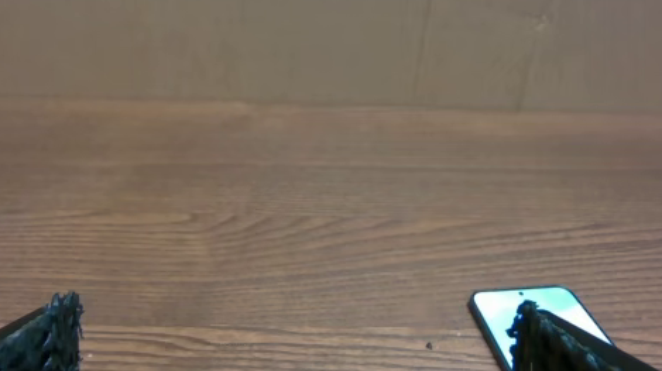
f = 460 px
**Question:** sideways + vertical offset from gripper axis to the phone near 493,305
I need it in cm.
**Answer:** right by 13.1 / down by 15.1

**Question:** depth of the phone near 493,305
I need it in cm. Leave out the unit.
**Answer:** 31.2

